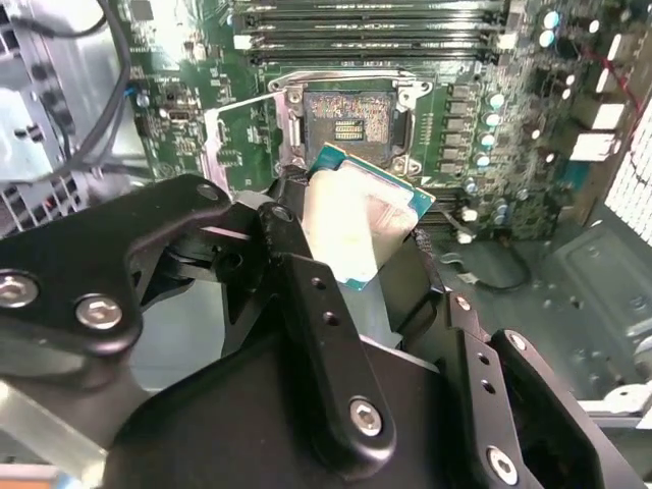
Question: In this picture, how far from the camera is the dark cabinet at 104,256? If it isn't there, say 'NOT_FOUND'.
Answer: NOT_FOUND

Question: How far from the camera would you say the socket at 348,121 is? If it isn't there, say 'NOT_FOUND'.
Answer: 263 mm

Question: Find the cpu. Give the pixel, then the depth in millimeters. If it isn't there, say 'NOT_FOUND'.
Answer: 362,218, 144 mm

